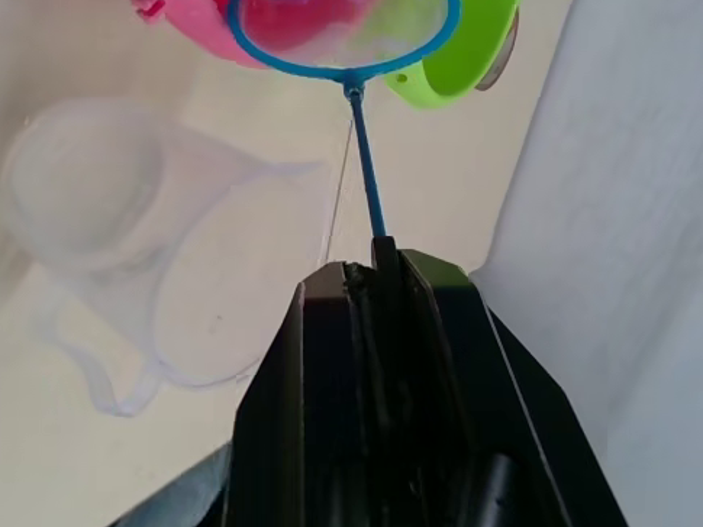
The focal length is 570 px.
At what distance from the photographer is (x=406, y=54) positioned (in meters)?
0.167

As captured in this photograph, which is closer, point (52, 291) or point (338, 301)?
point (338, 301)

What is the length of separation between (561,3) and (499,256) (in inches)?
14.25

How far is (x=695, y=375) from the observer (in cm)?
73.5

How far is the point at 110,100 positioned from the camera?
0.210 metres

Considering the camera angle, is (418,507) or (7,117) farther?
(7,117)

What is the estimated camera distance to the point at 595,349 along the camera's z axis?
82.2 cm

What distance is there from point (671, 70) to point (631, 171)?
123mm

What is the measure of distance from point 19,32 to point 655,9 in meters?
0.674

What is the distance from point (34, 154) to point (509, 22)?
235 millimetres

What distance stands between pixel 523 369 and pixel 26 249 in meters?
0.205

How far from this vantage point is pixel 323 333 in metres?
0.067

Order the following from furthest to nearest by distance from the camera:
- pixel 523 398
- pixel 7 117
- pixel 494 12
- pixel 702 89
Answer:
1. pixel 702 89
2. pixel 494 12
3. pixel 7 117
4. pixel 523 398

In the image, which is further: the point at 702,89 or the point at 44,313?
the point at 702,89

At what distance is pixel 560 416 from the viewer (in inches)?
2.46

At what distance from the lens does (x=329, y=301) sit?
0.071 meters

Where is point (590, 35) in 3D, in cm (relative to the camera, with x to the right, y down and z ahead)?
(24.5, -23.4, 58.2)

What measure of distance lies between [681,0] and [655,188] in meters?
0.211

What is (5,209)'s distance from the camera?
199mm

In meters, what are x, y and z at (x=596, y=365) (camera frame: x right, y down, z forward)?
(0.352, 0.147, 0.829)

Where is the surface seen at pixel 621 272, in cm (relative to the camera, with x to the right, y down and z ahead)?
(35.6, 1.2, 76.0)

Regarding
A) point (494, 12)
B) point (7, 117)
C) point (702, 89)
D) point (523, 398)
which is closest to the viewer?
point (523, 398)

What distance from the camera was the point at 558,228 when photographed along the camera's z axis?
0.777 metres
